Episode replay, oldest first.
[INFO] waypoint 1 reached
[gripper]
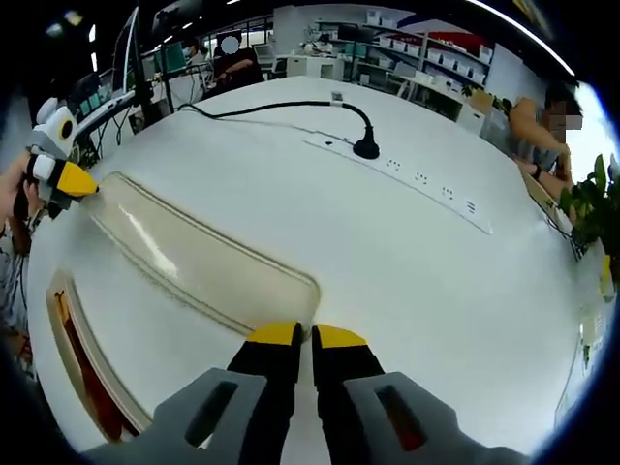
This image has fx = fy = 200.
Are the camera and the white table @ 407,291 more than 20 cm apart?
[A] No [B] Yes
A
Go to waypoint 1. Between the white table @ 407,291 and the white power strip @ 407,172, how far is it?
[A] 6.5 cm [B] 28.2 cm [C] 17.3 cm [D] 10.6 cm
C
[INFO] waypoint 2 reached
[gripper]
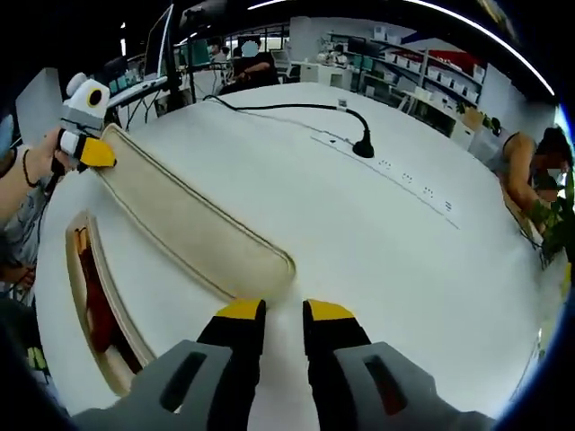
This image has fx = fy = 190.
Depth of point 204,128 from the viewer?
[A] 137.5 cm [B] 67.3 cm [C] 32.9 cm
C
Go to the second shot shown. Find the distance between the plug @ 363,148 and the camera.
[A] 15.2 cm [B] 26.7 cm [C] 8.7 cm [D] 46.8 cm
B
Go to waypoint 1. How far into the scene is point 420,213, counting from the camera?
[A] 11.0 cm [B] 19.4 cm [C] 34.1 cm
B
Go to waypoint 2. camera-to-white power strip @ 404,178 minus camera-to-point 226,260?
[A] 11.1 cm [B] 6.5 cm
A
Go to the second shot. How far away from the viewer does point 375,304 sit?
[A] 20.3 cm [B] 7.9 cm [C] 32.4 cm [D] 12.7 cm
D
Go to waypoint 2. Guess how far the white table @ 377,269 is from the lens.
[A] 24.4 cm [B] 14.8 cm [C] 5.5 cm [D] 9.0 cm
B
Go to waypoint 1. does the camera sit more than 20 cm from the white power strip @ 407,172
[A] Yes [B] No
A
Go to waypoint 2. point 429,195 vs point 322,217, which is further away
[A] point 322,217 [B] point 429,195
B
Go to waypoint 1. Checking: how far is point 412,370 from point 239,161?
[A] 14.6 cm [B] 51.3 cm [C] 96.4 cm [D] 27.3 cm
D
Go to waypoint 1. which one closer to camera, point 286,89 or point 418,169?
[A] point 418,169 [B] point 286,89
A
